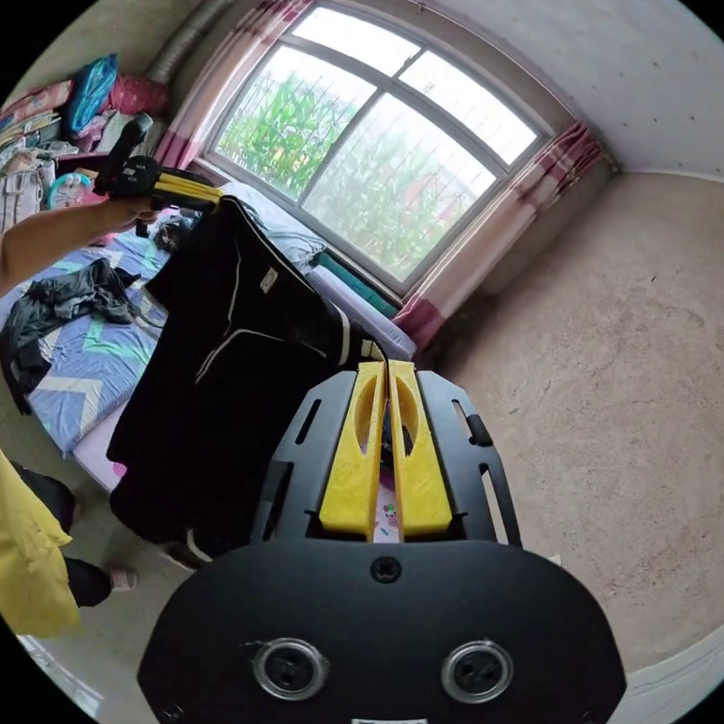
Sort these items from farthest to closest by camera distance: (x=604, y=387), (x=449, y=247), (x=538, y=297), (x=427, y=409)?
(x=449, y=247) → (x=538, y=297) → (x=604, y=387) → (x=427, y=409)

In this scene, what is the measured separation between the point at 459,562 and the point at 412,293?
6.991 feet

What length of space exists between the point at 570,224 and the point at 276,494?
2.318 m

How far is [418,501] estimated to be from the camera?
62 millimetres

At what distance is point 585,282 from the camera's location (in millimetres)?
1062

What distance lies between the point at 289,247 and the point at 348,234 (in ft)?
2.482

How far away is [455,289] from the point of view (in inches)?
68.70

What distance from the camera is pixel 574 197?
133.6 centimetres

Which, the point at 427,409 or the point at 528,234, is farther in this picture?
the point at 528,234

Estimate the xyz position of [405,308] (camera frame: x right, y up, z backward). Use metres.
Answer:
(0.326, 0.407, -1.950)

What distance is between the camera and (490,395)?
4.353ft

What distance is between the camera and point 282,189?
191.4 cm

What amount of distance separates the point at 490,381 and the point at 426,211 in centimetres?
135.9

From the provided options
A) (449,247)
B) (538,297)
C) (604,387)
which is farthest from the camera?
(449,247)

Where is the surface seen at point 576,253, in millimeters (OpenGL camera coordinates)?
(1333, 691, -1226)

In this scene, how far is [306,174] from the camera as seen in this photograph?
1821 millimetres

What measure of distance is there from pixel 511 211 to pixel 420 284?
2.906 feet

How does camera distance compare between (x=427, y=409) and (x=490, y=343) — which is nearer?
(x=427, y=409)

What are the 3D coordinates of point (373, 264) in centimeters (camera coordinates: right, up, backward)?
(8.7, 77.8, -202.0)

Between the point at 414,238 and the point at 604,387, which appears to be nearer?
the point at 604,387

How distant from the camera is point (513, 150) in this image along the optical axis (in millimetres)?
1401

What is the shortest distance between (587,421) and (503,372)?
25.25 inches

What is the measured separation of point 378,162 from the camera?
167.2 cm
